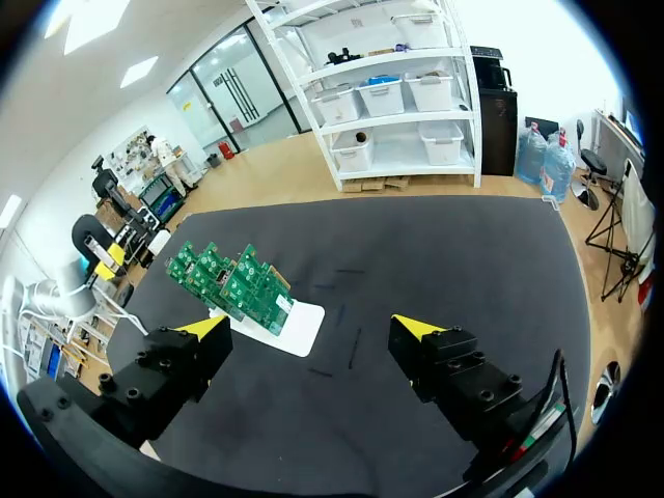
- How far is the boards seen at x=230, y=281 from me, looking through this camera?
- 20.6 centimeters
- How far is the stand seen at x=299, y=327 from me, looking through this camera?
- 30.0 centimeters
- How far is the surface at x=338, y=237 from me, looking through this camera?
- 39.8 centimeters
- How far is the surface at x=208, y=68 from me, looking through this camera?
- 267.1 centimeters
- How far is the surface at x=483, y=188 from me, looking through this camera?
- 122.5 centimeters
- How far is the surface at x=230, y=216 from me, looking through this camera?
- 62.0 centimeters
